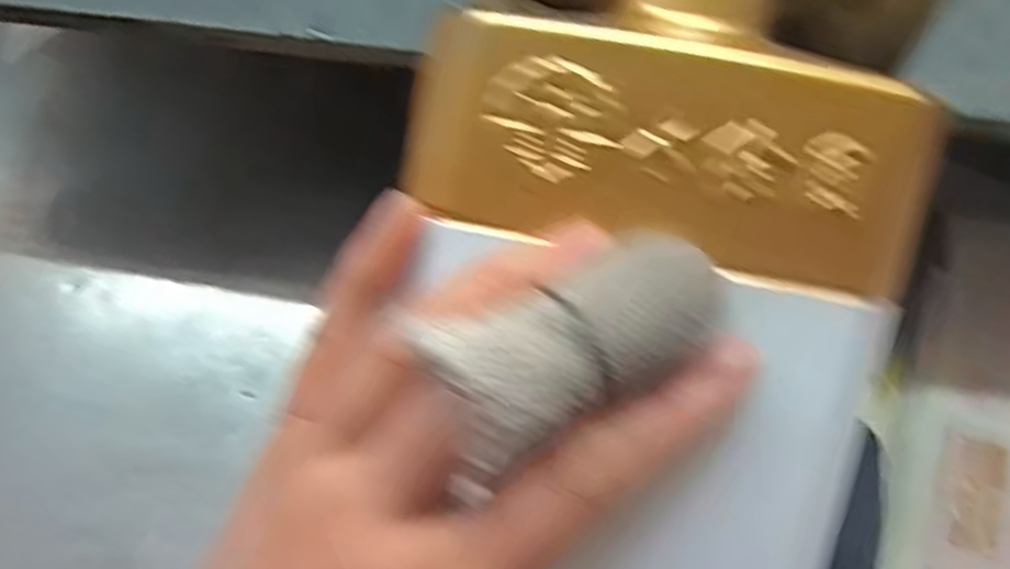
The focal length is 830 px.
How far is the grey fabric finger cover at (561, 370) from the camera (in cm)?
15.9
